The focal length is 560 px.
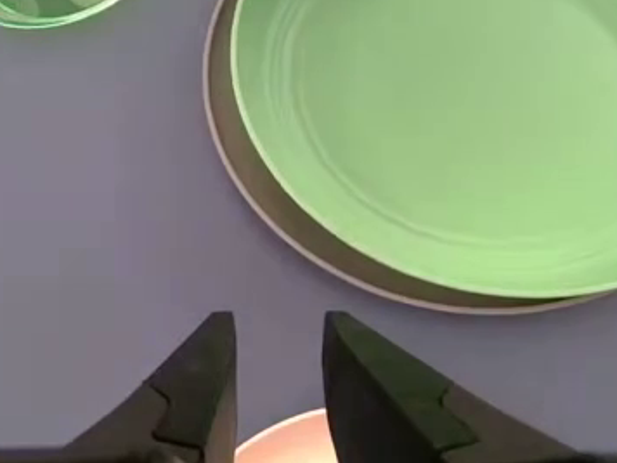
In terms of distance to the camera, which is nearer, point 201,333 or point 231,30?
point 201,333

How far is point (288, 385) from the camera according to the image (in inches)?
10.40

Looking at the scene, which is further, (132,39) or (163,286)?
(132,39)

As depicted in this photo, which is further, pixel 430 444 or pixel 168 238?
pixel 168 238

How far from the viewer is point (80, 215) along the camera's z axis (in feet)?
0.96

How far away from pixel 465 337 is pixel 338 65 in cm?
15.3

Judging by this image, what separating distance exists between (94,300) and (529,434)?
0.816ft

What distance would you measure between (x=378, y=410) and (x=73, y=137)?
284mm

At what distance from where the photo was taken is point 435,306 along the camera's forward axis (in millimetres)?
268

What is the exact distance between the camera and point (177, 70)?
32.6 cm

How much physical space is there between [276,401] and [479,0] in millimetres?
245

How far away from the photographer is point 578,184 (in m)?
0.29

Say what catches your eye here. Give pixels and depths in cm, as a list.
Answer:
- large grey plate [252, 188]: 28.8 cm

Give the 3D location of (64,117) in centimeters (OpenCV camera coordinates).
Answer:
(-14.1, -6.7, 31.4)

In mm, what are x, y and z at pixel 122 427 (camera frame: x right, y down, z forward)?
(-21, 23, 62)

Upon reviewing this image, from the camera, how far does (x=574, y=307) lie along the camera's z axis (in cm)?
28.3

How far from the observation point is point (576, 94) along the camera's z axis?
31.2 centimetres

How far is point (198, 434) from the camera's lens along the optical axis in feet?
0.20
